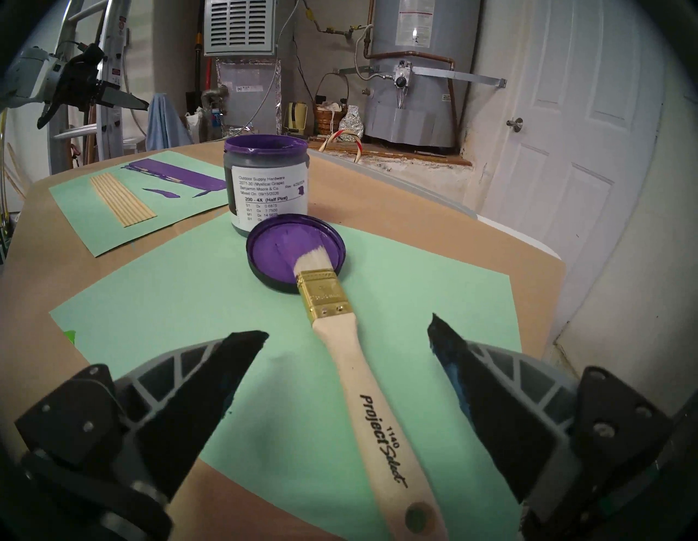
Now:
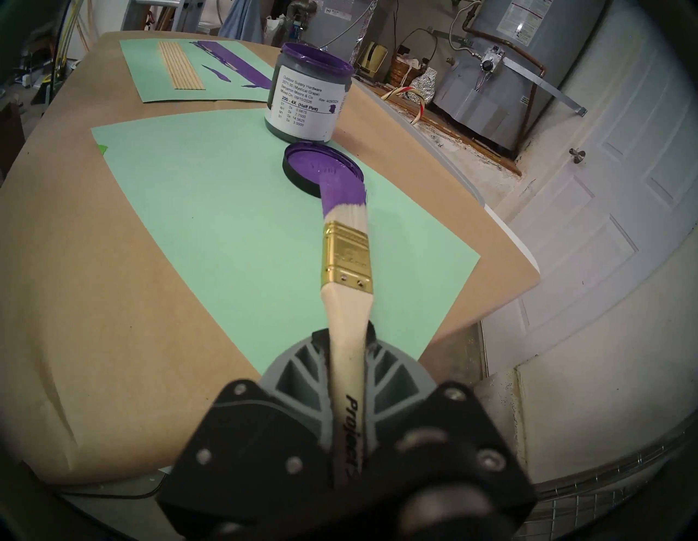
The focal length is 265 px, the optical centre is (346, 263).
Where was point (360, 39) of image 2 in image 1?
[279, 105]
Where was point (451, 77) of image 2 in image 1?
[373, 106]
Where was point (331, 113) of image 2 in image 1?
[301, 195]
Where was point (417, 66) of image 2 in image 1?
[338, 108]
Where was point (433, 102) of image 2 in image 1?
[366, 134]
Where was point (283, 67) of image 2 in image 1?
[234, 167]
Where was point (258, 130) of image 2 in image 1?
[230, 240]
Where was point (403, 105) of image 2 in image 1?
[341, 148]
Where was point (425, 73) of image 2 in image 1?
[348, 112]
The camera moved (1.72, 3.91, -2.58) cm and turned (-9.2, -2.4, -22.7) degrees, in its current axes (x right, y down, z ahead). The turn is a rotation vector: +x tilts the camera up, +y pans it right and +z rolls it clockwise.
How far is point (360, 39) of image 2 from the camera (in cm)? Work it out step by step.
In image 1: (279, 105)
Lens distortion: too large to triangulate
Estimated depth ≈ 129.5 cm
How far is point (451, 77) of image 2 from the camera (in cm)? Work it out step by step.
In image 1: (373, 106)
Lens distortion: too large to triangulate
Estimated depth ≈ 140.3 cm
